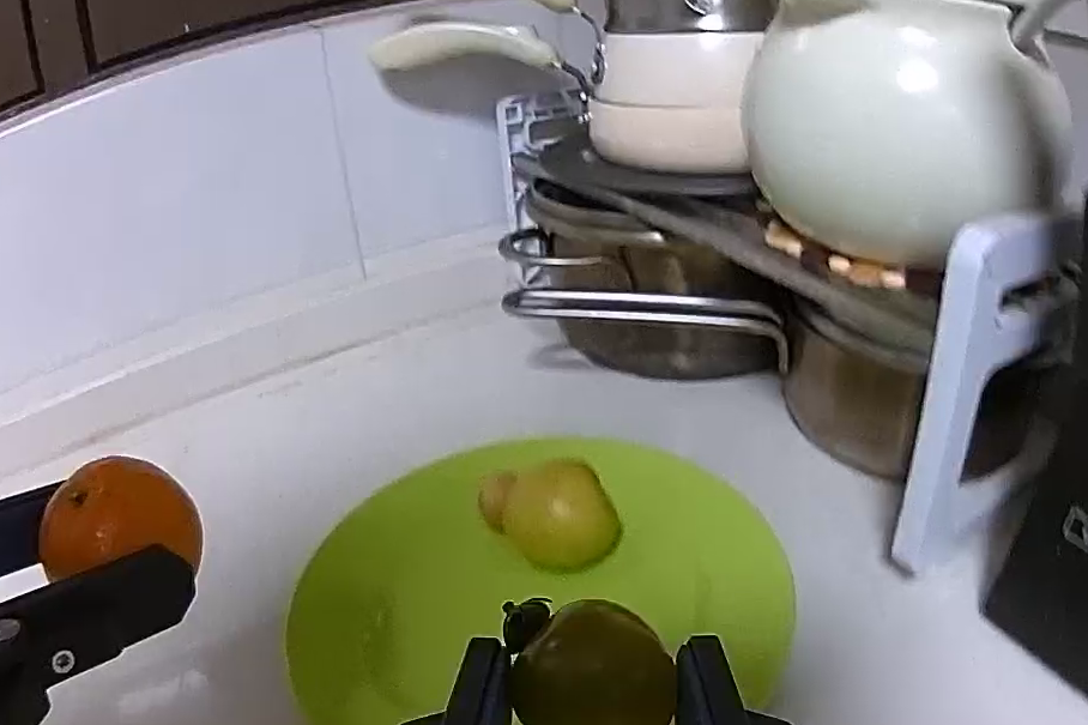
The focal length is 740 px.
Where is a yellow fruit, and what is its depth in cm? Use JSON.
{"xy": [557, 513], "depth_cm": 31.5}
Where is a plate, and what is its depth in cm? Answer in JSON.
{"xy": [411, 573], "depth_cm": 33.9}
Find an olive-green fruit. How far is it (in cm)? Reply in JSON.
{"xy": [591, 686], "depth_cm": 11.1}
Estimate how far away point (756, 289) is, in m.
0.422
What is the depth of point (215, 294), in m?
0.486
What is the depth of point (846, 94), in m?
0.245
